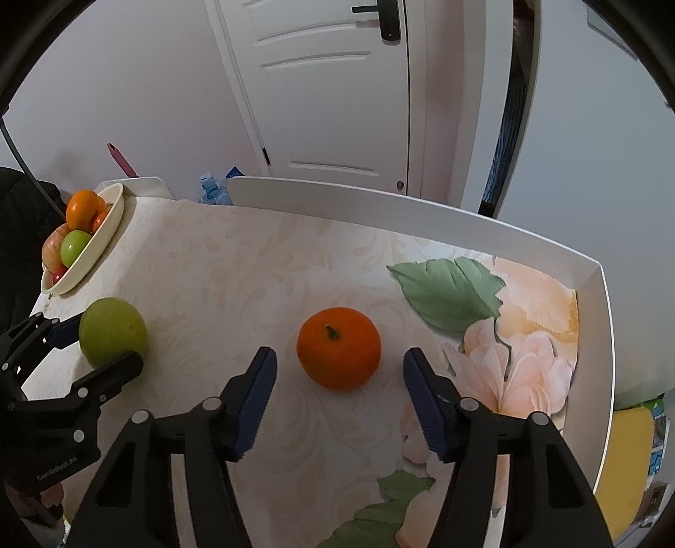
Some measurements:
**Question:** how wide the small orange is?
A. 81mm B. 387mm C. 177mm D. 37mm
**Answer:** D

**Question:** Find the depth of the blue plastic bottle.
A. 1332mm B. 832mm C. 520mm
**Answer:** B

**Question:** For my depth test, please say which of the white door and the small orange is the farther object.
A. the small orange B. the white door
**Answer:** B

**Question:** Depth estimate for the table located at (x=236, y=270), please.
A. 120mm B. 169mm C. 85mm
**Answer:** B

